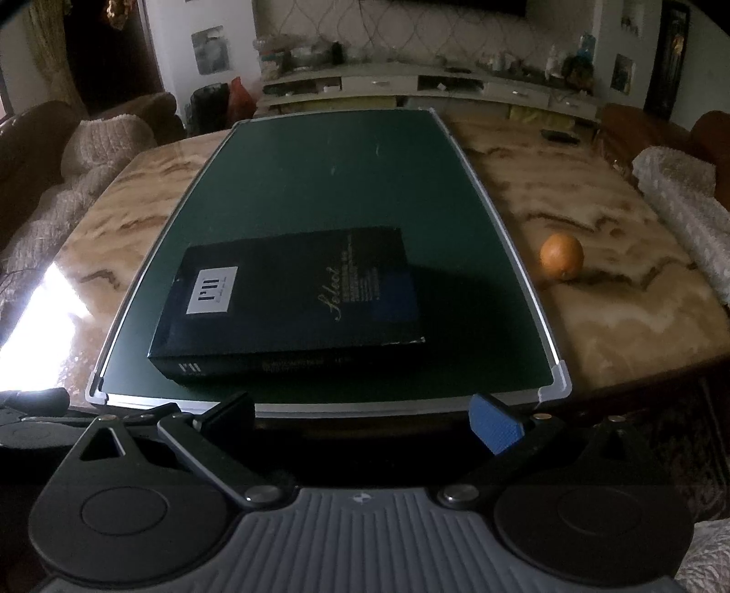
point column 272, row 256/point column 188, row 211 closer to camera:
point column 272, row 256
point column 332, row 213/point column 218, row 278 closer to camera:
point column 218, row 278
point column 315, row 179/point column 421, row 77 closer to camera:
point column 315, row 179
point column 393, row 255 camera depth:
35.7 cm
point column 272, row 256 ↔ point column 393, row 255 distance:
13.2 cm
